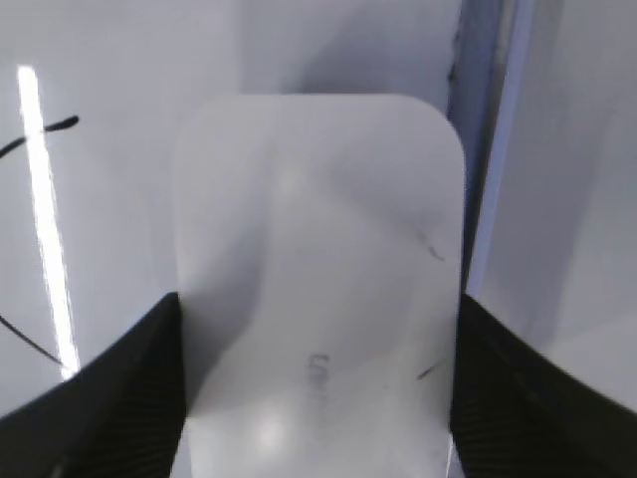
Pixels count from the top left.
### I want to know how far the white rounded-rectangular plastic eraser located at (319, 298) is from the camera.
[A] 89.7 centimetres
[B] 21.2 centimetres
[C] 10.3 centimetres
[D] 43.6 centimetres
[C] 10.3 centimetres

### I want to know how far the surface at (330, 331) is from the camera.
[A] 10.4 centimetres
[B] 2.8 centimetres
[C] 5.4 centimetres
[A] 10.4 centimetres

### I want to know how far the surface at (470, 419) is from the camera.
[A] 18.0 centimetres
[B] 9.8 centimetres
[B] 9.8 centimetres

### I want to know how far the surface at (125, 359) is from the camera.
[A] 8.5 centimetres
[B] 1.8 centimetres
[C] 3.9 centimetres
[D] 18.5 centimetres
[A] 8.5 centimetres

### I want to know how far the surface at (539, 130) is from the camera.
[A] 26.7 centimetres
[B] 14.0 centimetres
[B] 14.0 centimetres

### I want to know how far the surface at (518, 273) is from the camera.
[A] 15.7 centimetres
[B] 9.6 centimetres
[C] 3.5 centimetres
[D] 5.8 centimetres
[A] 15.7 centimetres

